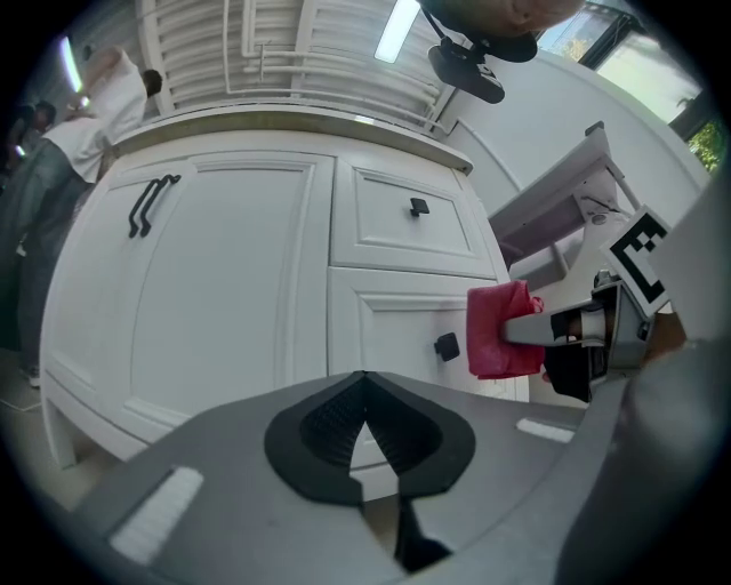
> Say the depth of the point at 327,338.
Roughly 6.5 inches from the viewpoint.
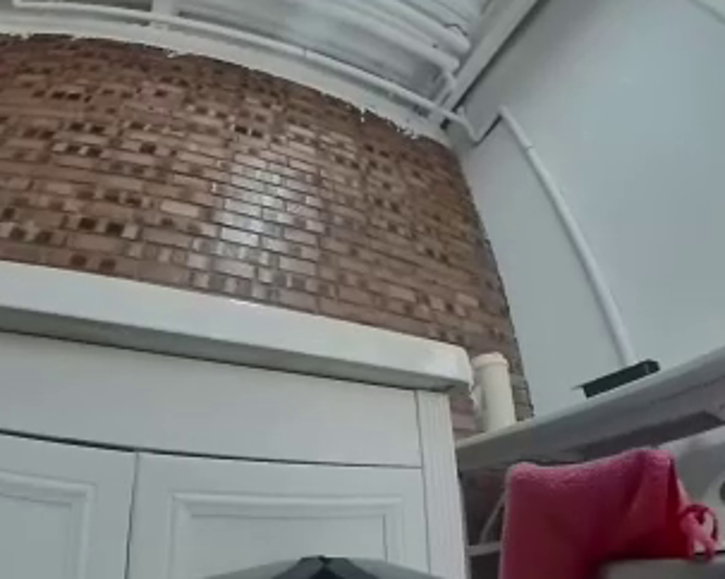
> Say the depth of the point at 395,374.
Roughly 15.3 inches from the viewpoint.
